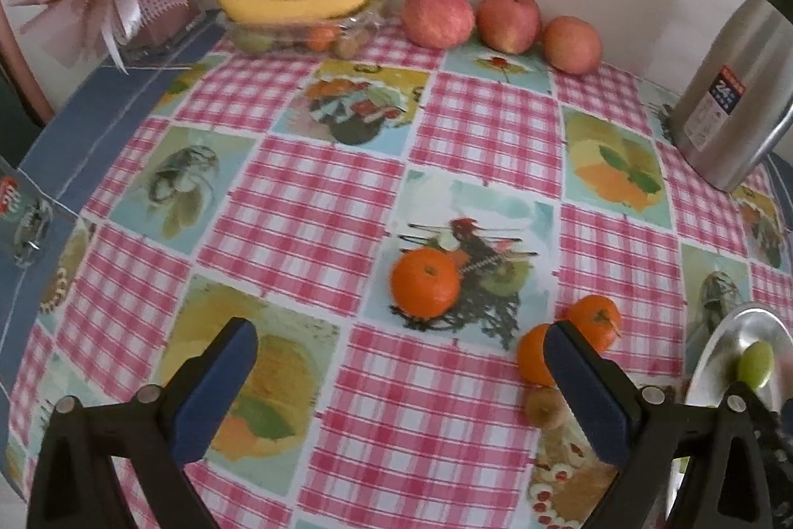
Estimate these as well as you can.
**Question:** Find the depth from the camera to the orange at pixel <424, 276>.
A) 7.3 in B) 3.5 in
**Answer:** A) 7.3 in

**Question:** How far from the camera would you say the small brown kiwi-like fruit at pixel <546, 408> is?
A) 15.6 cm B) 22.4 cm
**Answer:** A) 15.6 cm

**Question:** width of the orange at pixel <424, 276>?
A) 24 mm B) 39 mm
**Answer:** B) 39 mm

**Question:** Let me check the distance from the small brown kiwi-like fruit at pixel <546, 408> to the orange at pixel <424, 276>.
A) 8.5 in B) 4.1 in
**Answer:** B) 4.1 in

